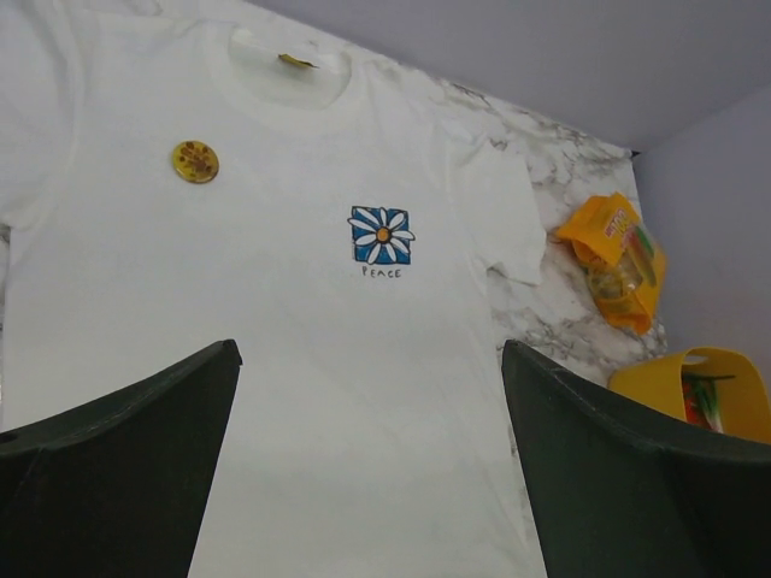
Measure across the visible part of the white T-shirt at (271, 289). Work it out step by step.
Real span ≈ 48.6 cm
Edges: (7, 287), (484, 291)
Apparent span = √((484 - 7)² + (291 - 287)²) = 477 px
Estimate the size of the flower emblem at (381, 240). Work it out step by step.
Real span ≈ 6.9 cm
Edges: (381, 208), (381, 264)
Apparent span = 264 - 208 = 56 px
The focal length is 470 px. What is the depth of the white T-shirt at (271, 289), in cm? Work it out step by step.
Distance = focal length · real span / apparent span = 470 · 48.6 / 477 = 47.9 cm
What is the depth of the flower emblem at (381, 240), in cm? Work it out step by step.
Distance = focal length · real span / apparent span = 470 · 6.9 / 56 = 57.9 cm
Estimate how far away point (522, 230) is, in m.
0.675
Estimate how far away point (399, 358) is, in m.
0.522
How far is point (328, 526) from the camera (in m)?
0.438
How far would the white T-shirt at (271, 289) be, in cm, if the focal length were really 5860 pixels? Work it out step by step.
Distance = focal length · real span / apparent span = 5860 · 48.6 / 477 = 597.1 cm
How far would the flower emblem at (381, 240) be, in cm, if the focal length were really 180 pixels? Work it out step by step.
Distance = focal length · real span / apparent span = 180 · 6.9 / 56 = 22.2 cm
